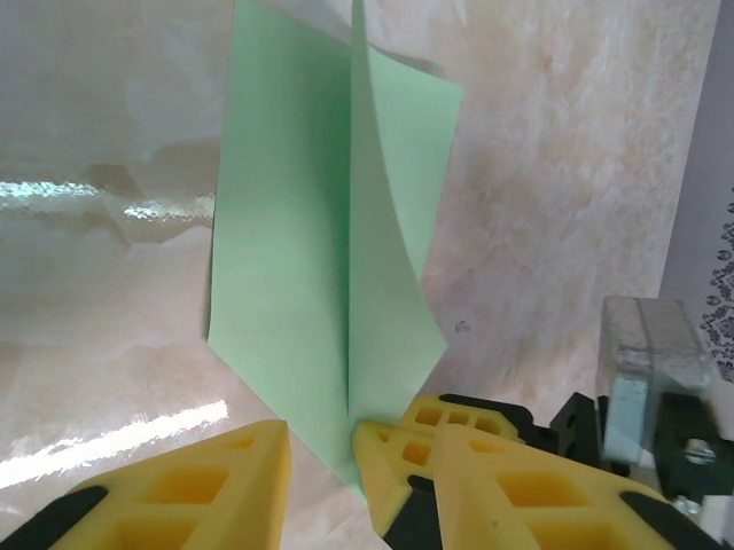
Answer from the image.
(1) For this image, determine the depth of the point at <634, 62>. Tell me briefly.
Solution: The point at <634, 62> sits about 13.4 in away.
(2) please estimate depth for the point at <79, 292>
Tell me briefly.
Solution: 4.4 in, roughly.
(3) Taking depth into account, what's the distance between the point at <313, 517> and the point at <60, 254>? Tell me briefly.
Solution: Looks like 5.6 in.
